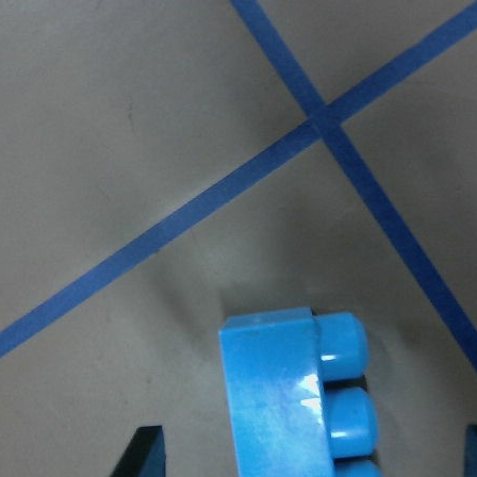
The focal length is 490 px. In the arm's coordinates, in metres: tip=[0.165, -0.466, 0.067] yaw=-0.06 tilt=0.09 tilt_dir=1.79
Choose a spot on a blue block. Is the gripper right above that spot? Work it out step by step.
Blue block: at (299, 431)
Going straight down, the gripper lands at: (314, 402)
Error right in the image ≈ -0.006 m
Error up in the image ≈ -0.011 m
Image right, in the arm's axes = (cos(yaw), sin(yaw)) = (cos(-0.06), sin(-0.06)) = (0.998, -0.060)
Image up, in the arm's axes = (-sin(yaw), cos(yaw)) = (0.060, 0.998)
Move = error right · image right + error up · image up = -0.006 · (0.998, -0.060) + (-0.011) · (0.060, 0.998) = (-0.007, -0.011) m
Target = tip + move = (0.165, -0.466) + (-0.007, -0.011) = (0.158, -0.477) m
Length of the move = √((-0.007)² + (-0.011)²) = 0.013 m
Lined up (within 0.02 m)? 0.013 < 0.02, so yes
